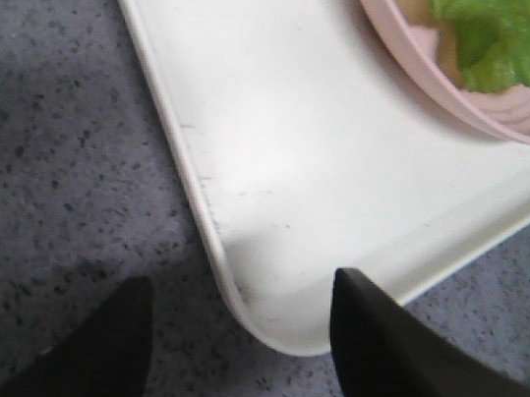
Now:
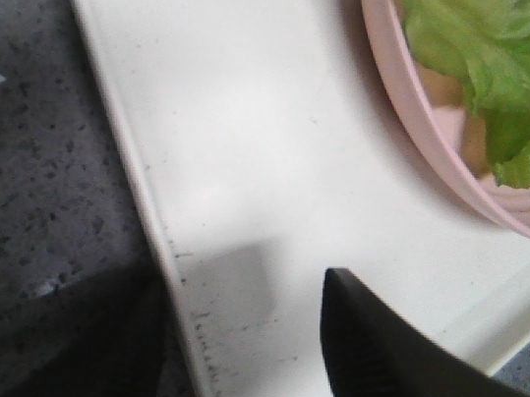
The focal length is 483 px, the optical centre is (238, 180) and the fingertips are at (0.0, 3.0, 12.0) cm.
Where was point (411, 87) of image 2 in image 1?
[387, 8]
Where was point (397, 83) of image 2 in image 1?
[375, 5]
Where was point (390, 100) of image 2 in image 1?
[371, 22]
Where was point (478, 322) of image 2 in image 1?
[464, 220]
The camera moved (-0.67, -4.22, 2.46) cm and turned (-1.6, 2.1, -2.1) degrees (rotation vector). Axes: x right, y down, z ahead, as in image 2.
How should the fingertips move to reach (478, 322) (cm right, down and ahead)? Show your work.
In image 1: (464, 220)
Lens distortion: small
Corrected for the turn = (464, 220) rotated by (1.6, -2.1, 2.1) degrees = (441, 214)
Parallax in y = 214 - 322 = -108 px
Pixels from centre = 214 - 180 = 34 px
Depth = (focal length * move down - pixels from centre * move ahead) / parallax = (483 * (-4.22) - 34 * 2.46) / (-108) = (-2038.26 - 83.64) / (-108) = -2121.9 / (-108) = 19.6 cm
Right of the camera = (x - centre x) * depth / focal length = (478 - 238) * 19.6 / 483 = 9.7 cm
Down from the camera = (y - centre y) * depth / focal length = (322 - 180) * 19.6 / 483 = 5.8 cm
Offset = (right, down, depth) - fingertips = (9.7, 5.8, 19.6) - (0.0, 3.0, 12.0) = (9.7, 2.8, 7.6) cm
Between the fingers? no
